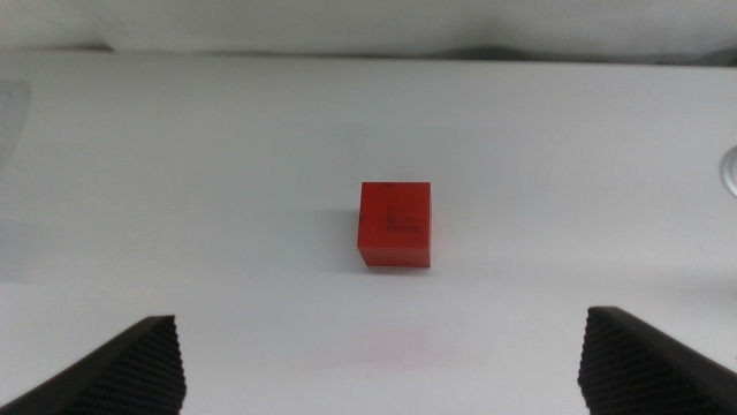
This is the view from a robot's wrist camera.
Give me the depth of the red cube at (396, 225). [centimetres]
Around 36.6 centimetres.

